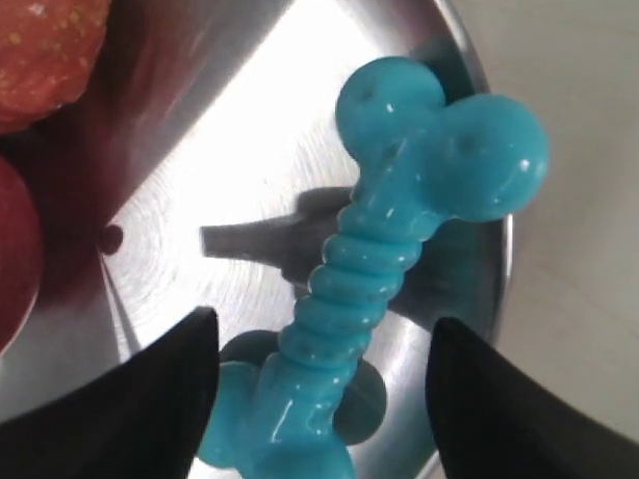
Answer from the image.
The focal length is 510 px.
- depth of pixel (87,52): 12.1 cm
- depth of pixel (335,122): 14.5 cm
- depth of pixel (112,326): 17.4 cm
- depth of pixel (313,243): 16.3 cm
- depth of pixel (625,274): 16.1 cm
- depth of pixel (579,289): 16.3 cm
